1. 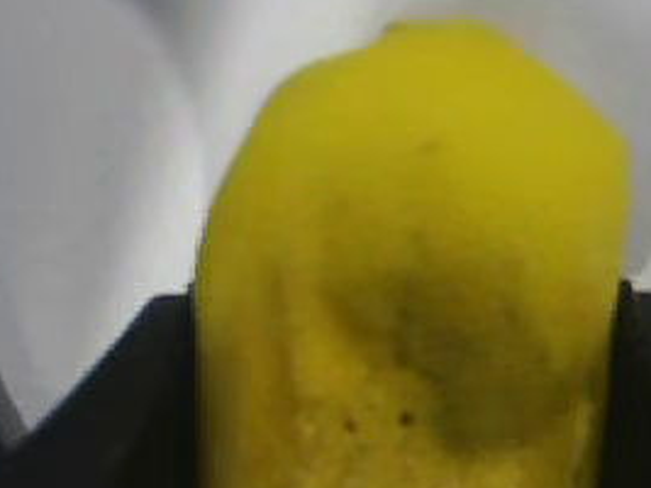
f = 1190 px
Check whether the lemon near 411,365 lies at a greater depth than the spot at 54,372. No
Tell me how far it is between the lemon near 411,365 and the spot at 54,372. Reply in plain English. The distance of the lemon near 411,365 from the spot at 54,372 is about 7.0 cm.
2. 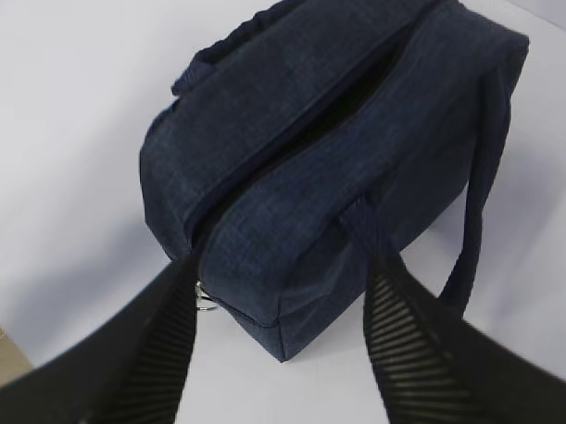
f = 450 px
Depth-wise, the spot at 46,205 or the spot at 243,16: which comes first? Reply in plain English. Out of the spot at 46,205 and the spot at 243,16, closest to the camera is the spot at 46,205.
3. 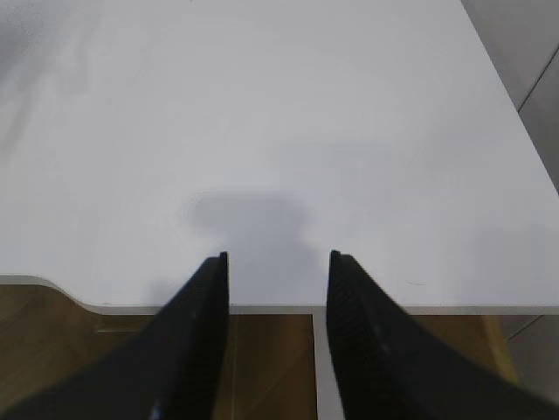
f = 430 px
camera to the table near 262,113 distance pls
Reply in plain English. The table near 262,113 appears at a camera distance of 45.2 cm.
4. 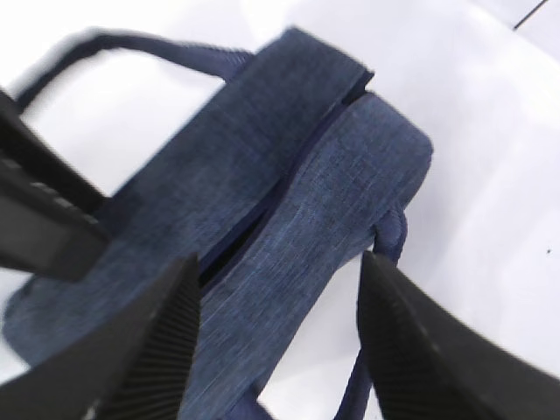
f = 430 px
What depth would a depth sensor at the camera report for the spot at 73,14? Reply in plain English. The spot at 73,14 appears at a camera distance of 40.2 cm.
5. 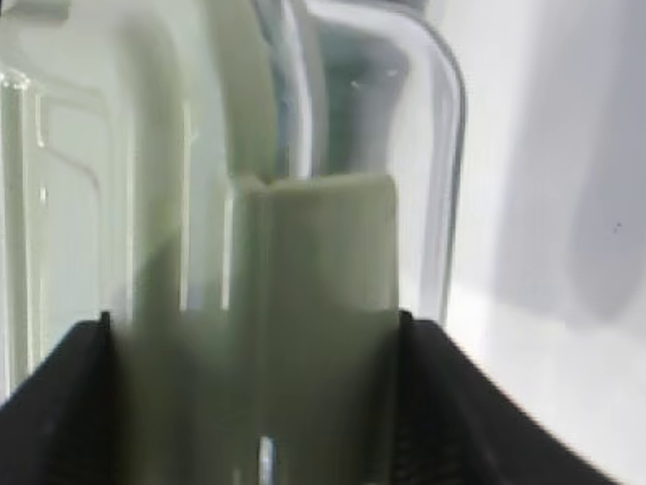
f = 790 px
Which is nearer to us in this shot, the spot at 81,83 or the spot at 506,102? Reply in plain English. In the comparison between the spot at 81,83 and the spot at 506,102, the closer to the camera is the spot at 81,83.
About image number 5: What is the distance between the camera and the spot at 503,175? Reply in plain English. The distance from the camera to the spot at 503,175 is 21.9 cm.
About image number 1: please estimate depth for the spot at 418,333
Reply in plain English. From the lens, the spot at 418,333 is about 10.1 cm away.
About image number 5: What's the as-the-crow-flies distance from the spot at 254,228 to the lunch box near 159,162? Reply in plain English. The 3D distance between the spot at 254,228 and the lunch box near 159,162 comes to 1.5 cm.
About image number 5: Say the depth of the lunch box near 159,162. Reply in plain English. From where the picture was taken, the lunch box near 159,162 is about 9.3 cm away.
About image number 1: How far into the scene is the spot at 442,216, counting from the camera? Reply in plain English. The spot at 442,216 lies at roughly 10.0 cm from the camera.
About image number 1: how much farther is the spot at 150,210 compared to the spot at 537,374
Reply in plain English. Behind the spot at 537,374, at a greater camera distance, sits the spot at 150,210, by 4.5 cm.
